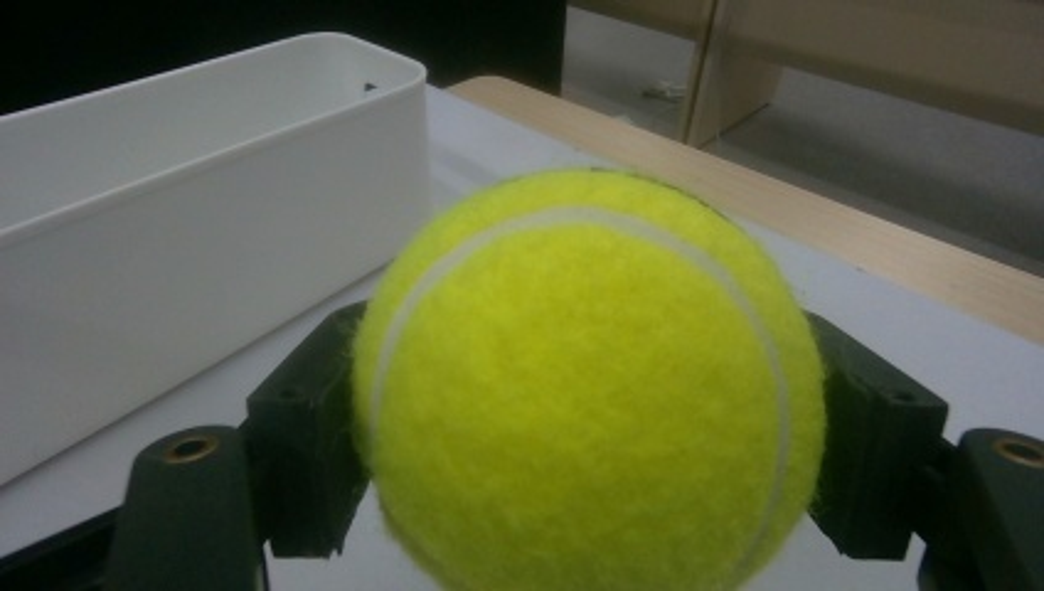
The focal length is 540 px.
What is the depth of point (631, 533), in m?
0.063
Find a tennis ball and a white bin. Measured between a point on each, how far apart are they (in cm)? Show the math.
Tennis ball: at (589, 377), depth ~ 6.1 cm
White bin: at (215, 185), depth ~ 19.8 cm
Difference across the image ~ 13.1 cm
Depth difference = 19.8 - 6.1 = 13.7 cm
Straight-line distance = sqrt(difference across the image**2 + depth difference**2) = sqrt(13.1**2 + 13.7**2) = 19.0 cm
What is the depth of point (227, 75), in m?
0.266
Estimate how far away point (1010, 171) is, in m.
1.663
